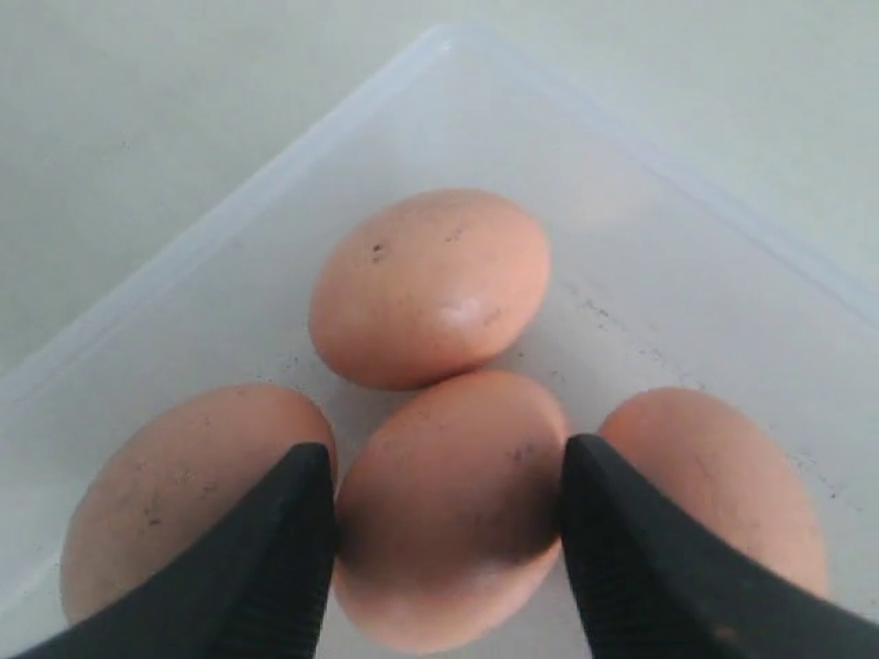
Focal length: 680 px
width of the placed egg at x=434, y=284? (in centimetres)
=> 3.8 cm, roughly.
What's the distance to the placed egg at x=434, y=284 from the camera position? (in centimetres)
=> The depth is 13.2 cm.
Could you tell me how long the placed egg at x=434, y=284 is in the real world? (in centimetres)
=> Around 5.6 cm, longest side.
